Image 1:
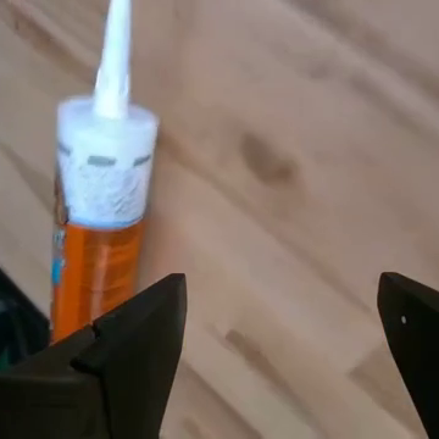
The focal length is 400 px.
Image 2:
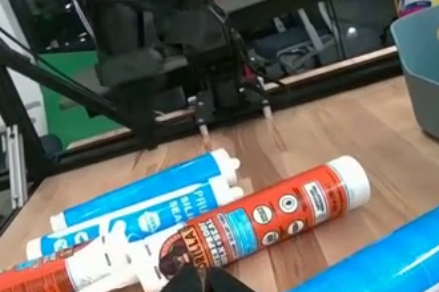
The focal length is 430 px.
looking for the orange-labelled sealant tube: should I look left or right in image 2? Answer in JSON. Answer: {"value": "right"}
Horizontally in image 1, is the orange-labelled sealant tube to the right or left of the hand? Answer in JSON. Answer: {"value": "left"}
